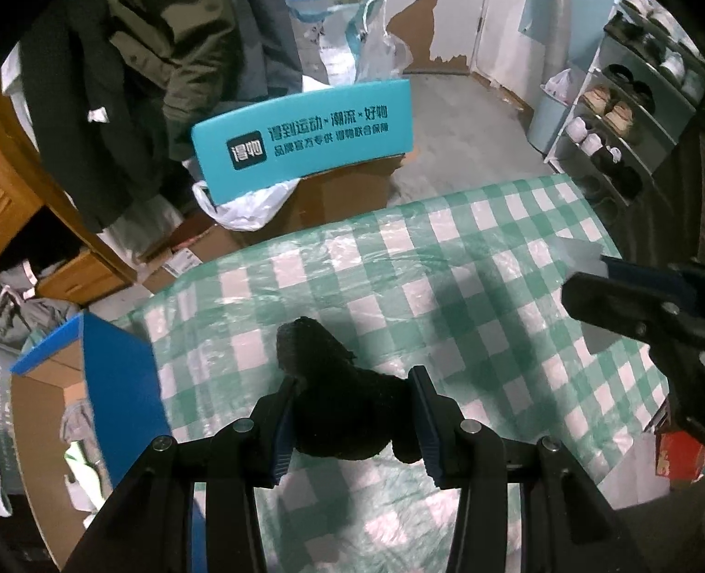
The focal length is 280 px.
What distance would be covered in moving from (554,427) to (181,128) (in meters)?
0.592

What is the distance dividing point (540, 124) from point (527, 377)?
1.186 metres

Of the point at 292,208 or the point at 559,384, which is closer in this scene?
the point at 559,384

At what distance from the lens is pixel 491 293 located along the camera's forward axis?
29.2cm

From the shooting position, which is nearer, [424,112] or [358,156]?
[358,156]

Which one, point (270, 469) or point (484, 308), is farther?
point (484, 308)

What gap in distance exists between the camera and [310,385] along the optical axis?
3.67 inches

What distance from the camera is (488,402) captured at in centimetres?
24.3

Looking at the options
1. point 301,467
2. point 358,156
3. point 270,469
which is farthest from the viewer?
point 358,156

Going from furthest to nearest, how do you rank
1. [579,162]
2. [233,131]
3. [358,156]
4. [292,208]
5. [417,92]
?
[417,92], [579,162], [292,208], [358,156], [233,131]

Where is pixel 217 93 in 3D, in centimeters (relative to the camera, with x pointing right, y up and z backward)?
(-18.9, 27.4, -29.6)

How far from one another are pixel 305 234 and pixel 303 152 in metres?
0.178

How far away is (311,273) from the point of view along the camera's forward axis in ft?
0.951

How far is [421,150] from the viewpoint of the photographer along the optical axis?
0.923 meters

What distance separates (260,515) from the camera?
18.0cm

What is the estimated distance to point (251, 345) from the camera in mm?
256

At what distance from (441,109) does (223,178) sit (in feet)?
3.680

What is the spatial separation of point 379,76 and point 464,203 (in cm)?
27.3

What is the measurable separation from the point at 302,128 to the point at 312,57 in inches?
5.06

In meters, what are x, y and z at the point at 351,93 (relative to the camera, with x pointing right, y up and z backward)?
(-0.003, 0.288, -0.351)

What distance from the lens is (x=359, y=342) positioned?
269mm

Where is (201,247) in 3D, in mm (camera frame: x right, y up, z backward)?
(-349, 93, -588)

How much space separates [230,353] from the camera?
0.815 ft
